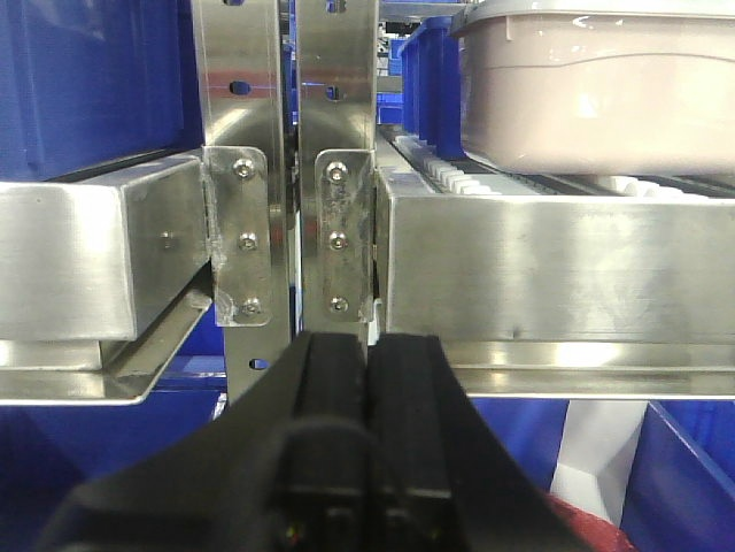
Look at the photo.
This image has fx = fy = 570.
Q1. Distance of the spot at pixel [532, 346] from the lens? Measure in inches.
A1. 10.4 in

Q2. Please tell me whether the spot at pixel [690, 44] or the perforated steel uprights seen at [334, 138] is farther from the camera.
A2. The spot at pixel [690, 44]

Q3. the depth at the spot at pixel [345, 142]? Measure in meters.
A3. 0.362 m

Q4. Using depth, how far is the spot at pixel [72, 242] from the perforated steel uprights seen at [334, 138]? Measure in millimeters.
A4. 176 mm

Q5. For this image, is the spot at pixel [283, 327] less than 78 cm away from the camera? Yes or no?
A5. Yes

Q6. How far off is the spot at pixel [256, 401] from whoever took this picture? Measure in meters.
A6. 0.086 m

